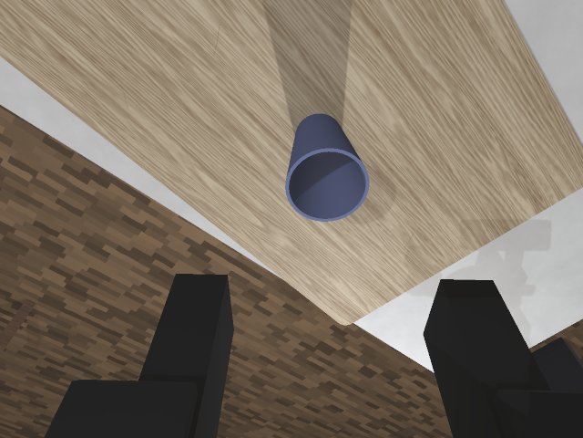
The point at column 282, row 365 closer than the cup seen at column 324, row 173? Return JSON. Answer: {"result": false}
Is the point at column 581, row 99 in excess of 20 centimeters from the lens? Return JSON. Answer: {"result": true}
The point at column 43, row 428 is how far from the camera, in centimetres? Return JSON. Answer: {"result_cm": 216}
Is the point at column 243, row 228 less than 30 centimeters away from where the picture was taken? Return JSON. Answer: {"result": false}
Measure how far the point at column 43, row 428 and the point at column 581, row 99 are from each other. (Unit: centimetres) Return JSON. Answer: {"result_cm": 269}
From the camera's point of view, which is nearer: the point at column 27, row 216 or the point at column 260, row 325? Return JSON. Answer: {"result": "point at column 27, row 216"}
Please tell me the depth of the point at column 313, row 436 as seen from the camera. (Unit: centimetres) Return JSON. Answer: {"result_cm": 224}
